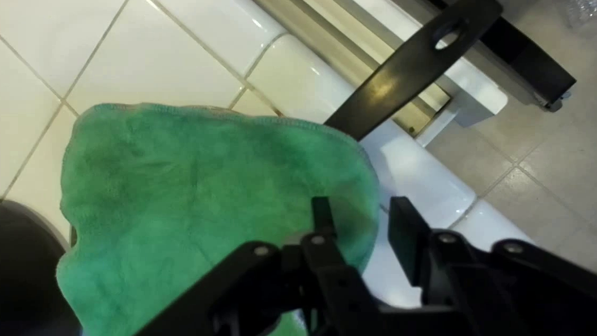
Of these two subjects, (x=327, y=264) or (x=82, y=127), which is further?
(x=82, y=127)

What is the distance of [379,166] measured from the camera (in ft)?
0.780

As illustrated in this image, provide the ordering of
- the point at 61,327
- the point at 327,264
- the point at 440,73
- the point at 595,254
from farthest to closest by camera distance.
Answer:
the point at 595,254
the point at 61,327
the point at 440,73
the point at 327,264

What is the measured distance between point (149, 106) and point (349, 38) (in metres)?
0.219

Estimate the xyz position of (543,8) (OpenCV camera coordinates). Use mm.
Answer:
(643, -419, 1042)

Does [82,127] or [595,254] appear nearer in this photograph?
[82,127]

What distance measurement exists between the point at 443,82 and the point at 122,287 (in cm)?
25.8

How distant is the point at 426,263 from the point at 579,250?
3.828 feet

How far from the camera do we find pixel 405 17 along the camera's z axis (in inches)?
11.13

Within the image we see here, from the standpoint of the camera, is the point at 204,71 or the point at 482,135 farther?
the point at 482,135

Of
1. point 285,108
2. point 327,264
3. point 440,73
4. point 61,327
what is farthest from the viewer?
point 61,327

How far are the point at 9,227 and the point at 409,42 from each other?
30.2 centimetres

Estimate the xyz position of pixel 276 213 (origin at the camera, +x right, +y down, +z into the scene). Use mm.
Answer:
(-11, 23, 196)

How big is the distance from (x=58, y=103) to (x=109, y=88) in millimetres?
51

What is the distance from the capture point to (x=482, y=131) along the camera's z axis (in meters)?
1.098

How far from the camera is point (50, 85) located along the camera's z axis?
30.6cm

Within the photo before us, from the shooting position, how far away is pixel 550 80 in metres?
0.917

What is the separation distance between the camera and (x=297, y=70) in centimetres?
25.0

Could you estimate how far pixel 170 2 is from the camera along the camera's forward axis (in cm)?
27.2

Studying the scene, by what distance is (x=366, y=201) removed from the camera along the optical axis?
0.183 m

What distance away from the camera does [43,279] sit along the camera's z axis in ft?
0.901

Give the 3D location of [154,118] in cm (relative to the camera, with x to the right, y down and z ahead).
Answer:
(-7.4, -2.5, 19.9)

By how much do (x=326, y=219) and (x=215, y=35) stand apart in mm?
174
